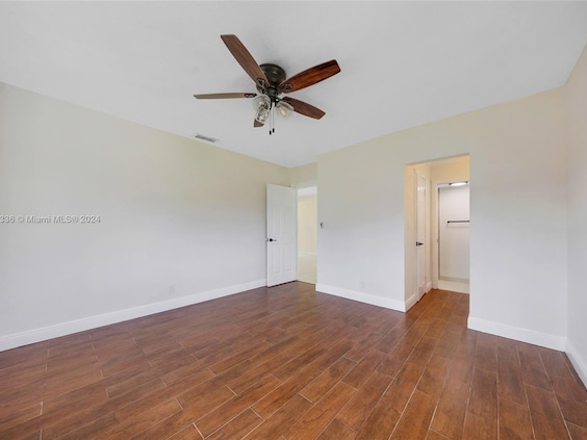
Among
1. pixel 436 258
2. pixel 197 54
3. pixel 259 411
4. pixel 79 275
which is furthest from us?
pixel 436 258

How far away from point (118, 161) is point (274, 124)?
2.13 meters

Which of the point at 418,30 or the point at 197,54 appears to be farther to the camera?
the point at 197,54

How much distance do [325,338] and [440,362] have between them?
111 cm

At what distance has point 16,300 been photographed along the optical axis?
7.74 feet

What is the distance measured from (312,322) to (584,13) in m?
3.51

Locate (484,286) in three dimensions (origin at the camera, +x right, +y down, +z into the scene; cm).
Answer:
(227, 79, 250)

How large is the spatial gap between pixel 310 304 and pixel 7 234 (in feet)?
11.9

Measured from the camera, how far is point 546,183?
85.5 inches

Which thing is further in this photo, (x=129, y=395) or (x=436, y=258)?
(x=436, y=258)

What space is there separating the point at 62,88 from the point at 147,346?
2867 mm

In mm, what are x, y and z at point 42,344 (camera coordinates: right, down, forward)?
(-2664, 1329, 2406)

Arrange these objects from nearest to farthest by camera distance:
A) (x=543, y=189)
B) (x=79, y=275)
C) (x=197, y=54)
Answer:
(x=197, y=54), (x=543, y=189), (x=79, y=275)

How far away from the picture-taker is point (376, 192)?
344 cm

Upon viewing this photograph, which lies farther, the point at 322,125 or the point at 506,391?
the point at 322,125

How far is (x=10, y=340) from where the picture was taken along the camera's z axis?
232 centimetres

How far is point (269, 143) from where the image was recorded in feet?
12.1

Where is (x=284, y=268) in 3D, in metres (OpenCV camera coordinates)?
(-0.18, 1.09, 4.86)

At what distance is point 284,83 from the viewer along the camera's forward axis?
1785 millimetres

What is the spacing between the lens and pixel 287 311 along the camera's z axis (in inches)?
127

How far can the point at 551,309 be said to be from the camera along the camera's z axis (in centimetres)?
214

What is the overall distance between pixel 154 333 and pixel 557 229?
4.54 m

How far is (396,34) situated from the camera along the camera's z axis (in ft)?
5.17
